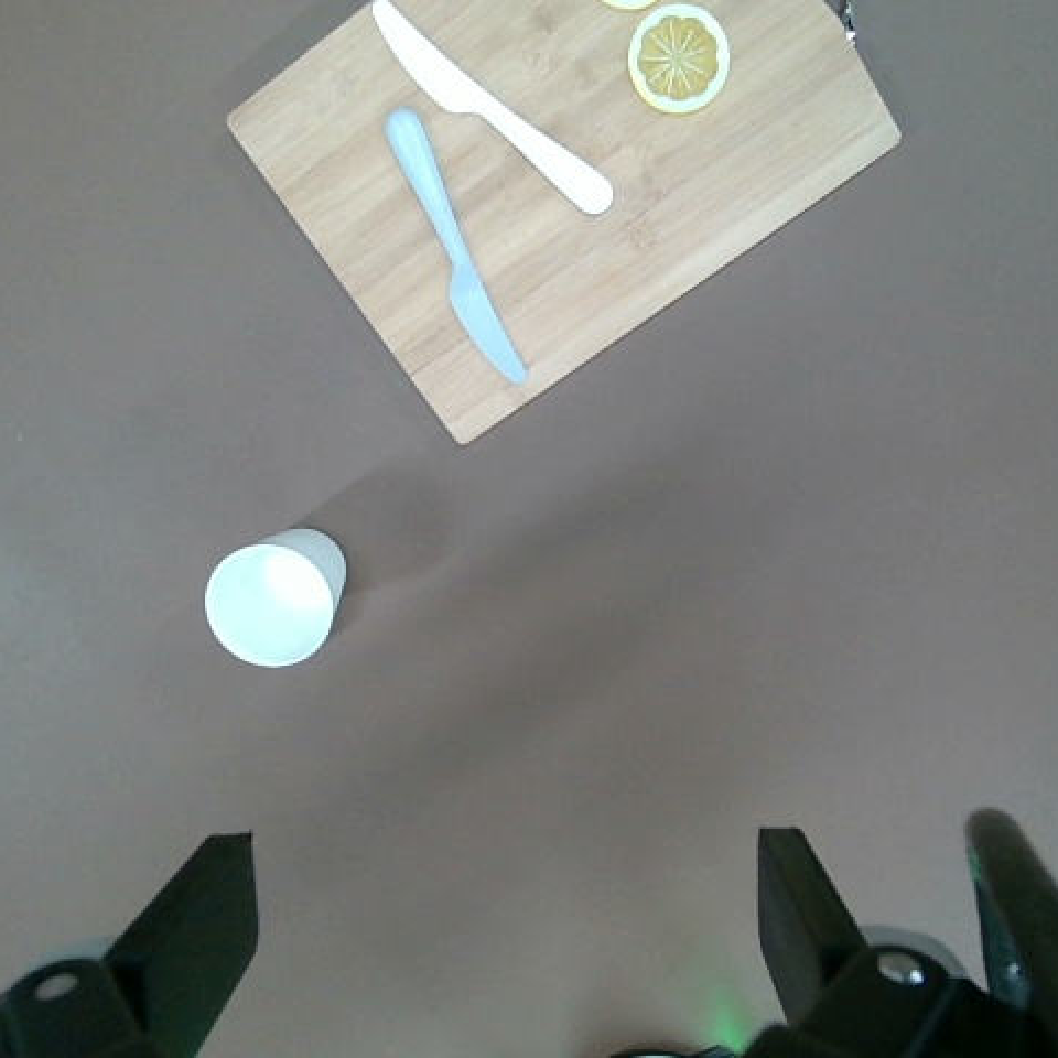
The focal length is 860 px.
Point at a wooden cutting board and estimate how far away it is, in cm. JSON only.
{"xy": [706, 181], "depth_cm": 51.4}
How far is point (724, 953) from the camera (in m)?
0.668
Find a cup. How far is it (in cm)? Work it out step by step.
Pixel: (272, 596)
Edges: (213, 628), (344, 575)
Size in pixels = √((344 − 213)² + (628 − 575)²) = 141 px
Actual size ≈ 8.3 cm
Depth = focal length × actual size ÷ size in pixels = 860 × 8.3 ÷ 141 = 50.6 cm
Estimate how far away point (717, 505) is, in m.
0.575
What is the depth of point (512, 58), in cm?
49.4
